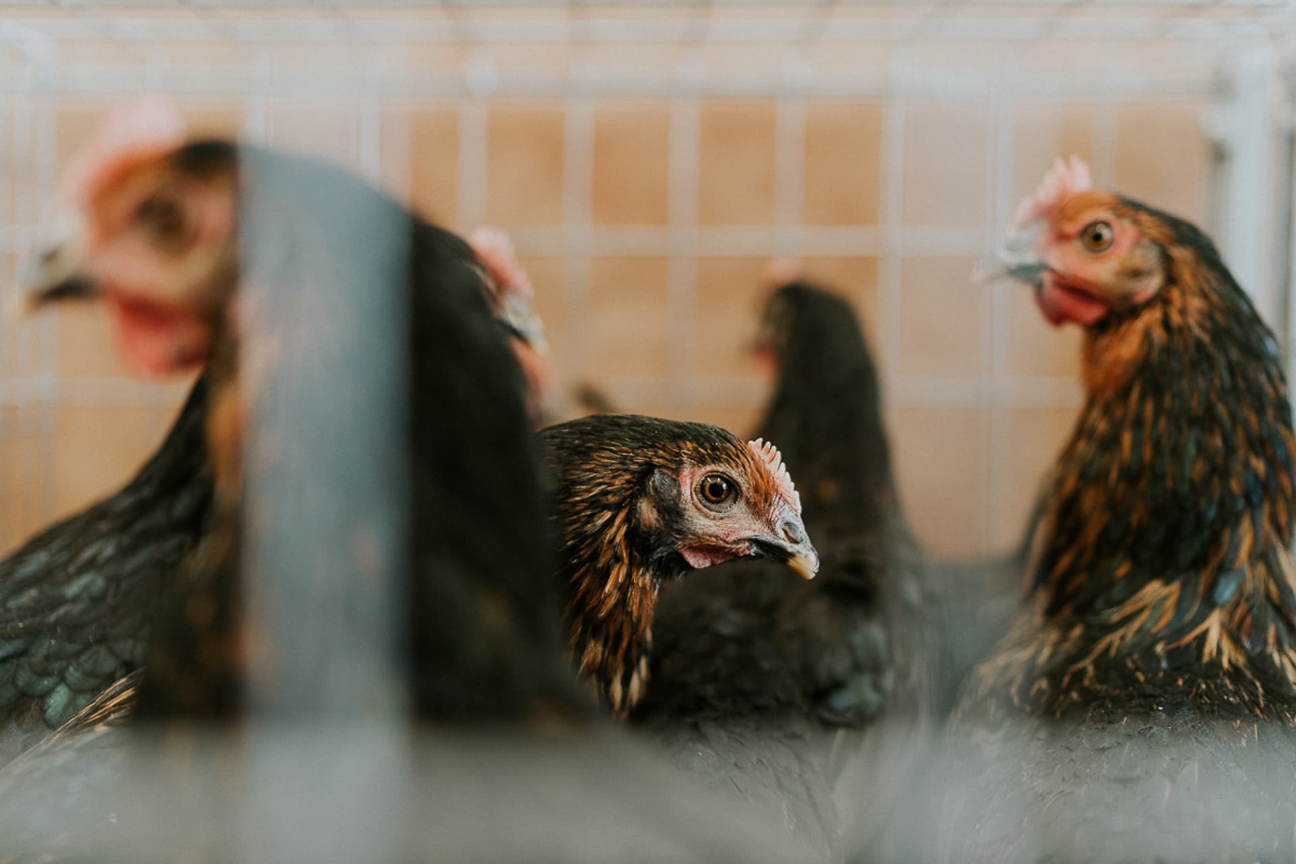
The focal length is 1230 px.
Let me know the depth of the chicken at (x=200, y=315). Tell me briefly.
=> The chicken at (x=200, y=315) sits 391 mm from the camera.
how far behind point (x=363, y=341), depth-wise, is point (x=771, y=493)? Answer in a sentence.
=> Along the depth axis, point (x=771, y=493) lies beyond point (x=363, y=341) by 196 mm.
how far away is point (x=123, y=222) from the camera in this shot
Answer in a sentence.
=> From the look of it, point (x=123, y=222) is 403 mm from the camera.
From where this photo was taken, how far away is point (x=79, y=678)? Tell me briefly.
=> Point (x=79, y=678) has a depth from the camera of 581 mm.
